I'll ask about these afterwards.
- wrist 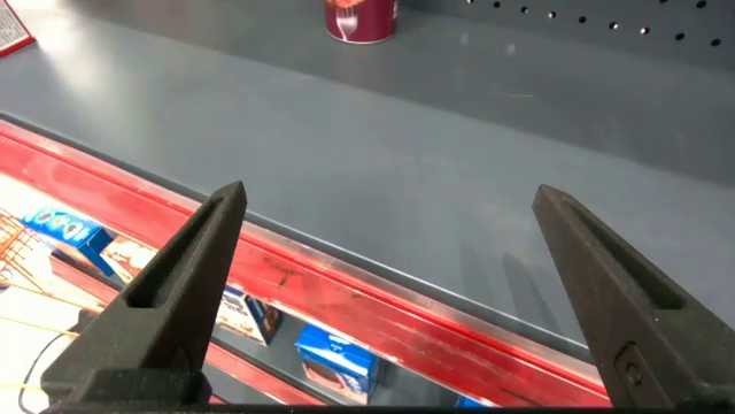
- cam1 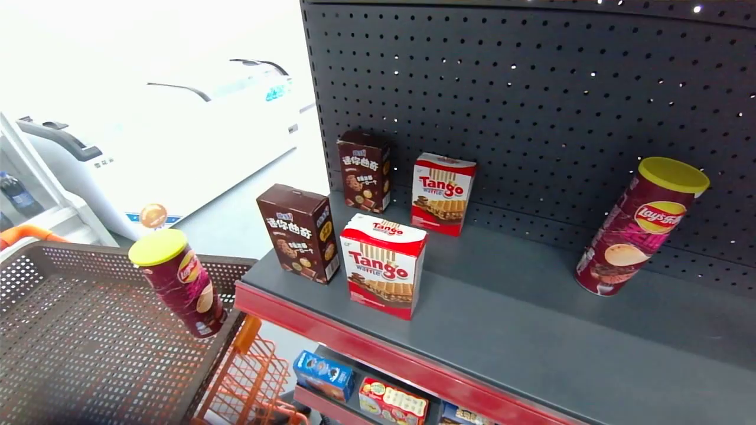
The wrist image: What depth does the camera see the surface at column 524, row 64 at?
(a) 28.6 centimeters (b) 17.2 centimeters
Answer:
a
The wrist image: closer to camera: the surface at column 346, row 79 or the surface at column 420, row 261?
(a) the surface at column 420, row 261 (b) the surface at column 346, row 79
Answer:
a
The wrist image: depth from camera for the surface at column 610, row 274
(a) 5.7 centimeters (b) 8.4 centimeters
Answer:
b
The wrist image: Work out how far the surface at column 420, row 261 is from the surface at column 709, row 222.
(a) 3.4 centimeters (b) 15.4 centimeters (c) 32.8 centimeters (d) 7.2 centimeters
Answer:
b
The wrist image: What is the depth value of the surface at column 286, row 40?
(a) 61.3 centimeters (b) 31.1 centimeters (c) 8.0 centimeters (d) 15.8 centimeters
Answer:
b
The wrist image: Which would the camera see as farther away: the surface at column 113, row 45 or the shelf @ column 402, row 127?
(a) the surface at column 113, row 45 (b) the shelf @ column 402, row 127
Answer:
a
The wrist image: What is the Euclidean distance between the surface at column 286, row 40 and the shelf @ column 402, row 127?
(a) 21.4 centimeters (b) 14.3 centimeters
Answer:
b
